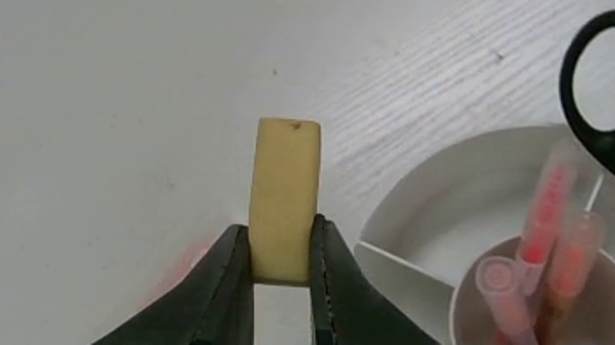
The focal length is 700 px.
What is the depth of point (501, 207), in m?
0.319
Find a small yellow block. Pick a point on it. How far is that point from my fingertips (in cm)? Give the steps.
Where the fingertips would meet: at (284, 237), depth: about 14.9 cm
Small yellow block: at (288, 153), depth: about 14.0 cm
Ahead = object depth - fingertip depth = 14.0 - 14.9 = -0.9 cm
Right of the fingertips: about 0.1 cm
Down from the fingertips: about -1.8 cm
Total distance = sqrt(ahead^2 + right^2 + down^2) = sqrt((-0.9)^2 + 0.1^2 + (-1.8)^2) = 2.0 cm
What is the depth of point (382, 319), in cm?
9.1
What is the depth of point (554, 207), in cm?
20.2
